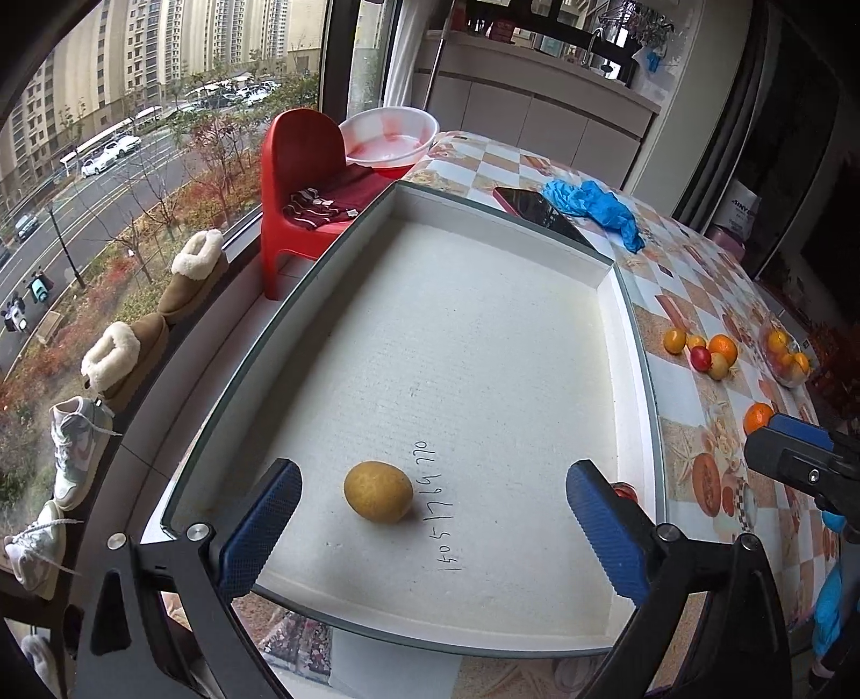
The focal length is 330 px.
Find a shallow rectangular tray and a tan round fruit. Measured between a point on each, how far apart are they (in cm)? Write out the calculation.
Shallow rectangular tray: pixel (455, 343), depth ≈ 20.1 cm
Tan round fruit: pixel (377, 489), depth ≈ 11.8 cm
Difference across the image ≈ 7.0 cm
Depth difference = 20.1 − 11.8 = 8.3 cm
Total distance = √(difference across the image² + depth difference²) = √(7.0² + 8.3²) = 10.9 cm
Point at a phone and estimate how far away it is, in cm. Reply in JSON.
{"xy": [530, 205], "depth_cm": 34.9}
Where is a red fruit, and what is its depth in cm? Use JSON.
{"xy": [700, 355], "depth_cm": 23.8}
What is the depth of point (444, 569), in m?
0.12
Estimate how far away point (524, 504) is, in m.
0.15
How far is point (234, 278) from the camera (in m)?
0.77
